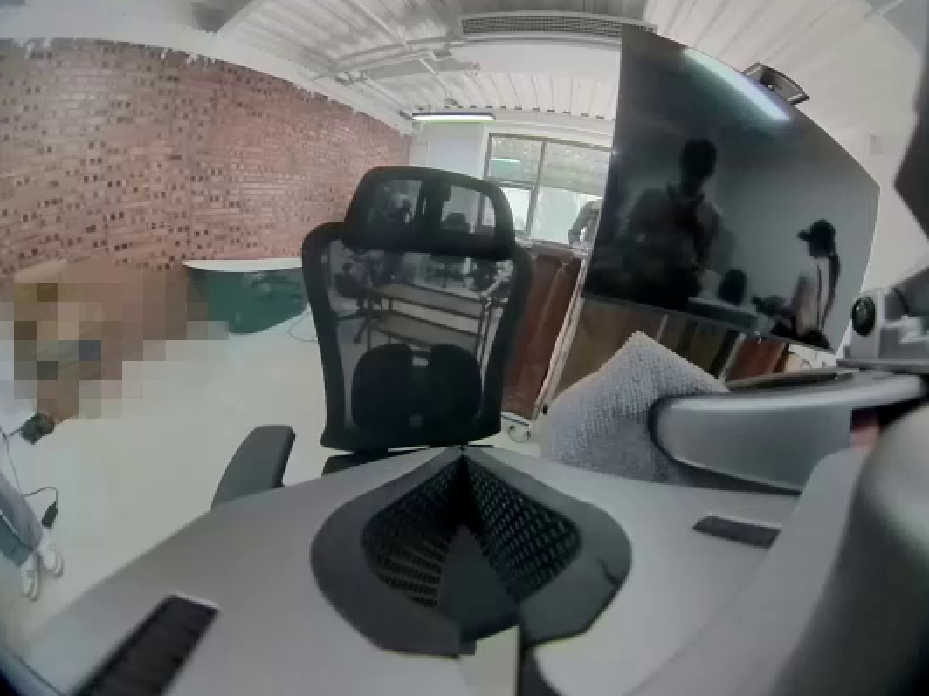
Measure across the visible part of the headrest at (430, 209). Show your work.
Physical size ≈ 16.2 cm
Opposite edges: (427, 252), (434, 169)
Size in the image = √((434 - 427)² + (252 - 169)²) = 83 px
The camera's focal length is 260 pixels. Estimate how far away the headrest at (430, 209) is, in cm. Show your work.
Distance from the camera = focal length × physical size / size in the image = 260 × 16.2 / 83 = 50.7 cm
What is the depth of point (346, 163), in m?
3.010
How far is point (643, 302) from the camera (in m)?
0.556
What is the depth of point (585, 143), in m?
3.399
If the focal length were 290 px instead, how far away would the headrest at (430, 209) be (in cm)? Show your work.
Distance from the camera = focal length × physical size / size in the image = 290 × 16.2 / 83 = 56.6 cm
